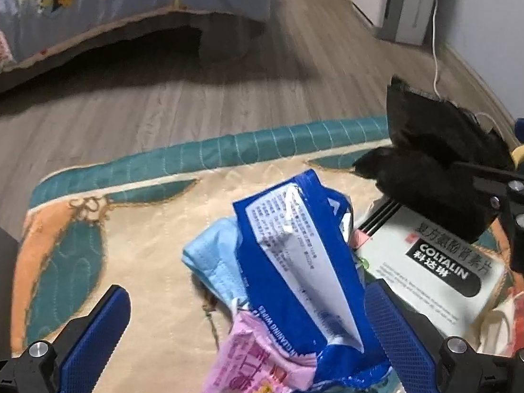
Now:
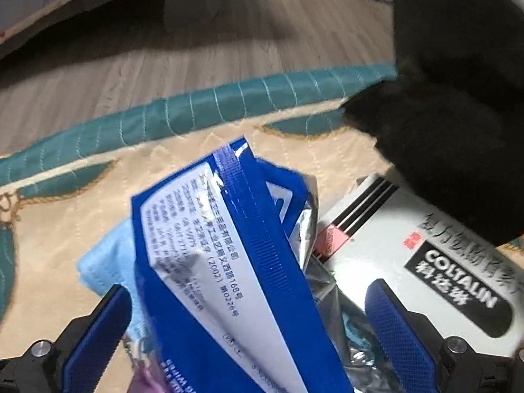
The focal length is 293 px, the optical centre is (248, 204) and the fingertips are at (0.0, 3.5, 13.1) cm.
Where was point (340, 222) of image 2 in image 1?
[363, 227]
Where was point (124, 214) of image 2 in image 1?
[207, 218]
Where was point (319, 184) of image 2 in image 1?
[351, 202]
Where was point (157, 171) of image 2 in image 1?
[231, 189]
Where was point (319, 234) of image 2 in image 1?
[352, 231]
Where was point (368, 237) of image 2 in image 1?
[381, 237]
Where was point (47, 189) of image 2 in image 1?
[137, 197]
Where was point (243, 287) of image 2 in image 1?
[317, 251]
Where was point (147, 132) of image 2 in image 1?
[223, 159]
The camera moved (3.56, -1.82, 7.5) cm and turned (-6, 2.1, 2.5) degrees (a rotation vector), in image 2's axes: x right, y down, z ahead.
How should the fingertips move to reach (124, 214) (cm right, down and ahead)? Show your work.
In image 1: (207, 218)
Lens distortion: too large to triangulate
Estimated depth ≈ 18.1 cm
Right of the camera ≈ -8.2 cm
Down from the camera ≈ 0.7 cm
From the fingertips = (right, down, depth) - fingertips = (-8.2, 0.7, 18.1) - (0.0, 3.5, 13.1) = (-8.2, -2.8, 5.0) cm
Would the fingertips close on that exact spot? no
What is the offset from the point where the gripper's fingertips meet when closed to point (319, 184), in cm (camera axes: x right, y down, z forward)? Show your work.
In image 1: (351, 202)
Lens distortion: too large to triangulate
Estimated depth ≈ 18.4 cm
Right of the camera = (x - centre x) × depth / focal length = (319 - 248) × 18.4 / 293 = 4.5 cm
Down from the camera = (y - centre y) × depth / focal length = (184 - 204) × 18.4 / 293 = -1.3 cm
From the fingertips = (right, down, depth) - fingertips = (4.5, -1.3, 18.4) - (0.0, 3.5, 13.1) = (4.5, -4.8, 5.3) cm
Would the fingertips close on that exact spot? no
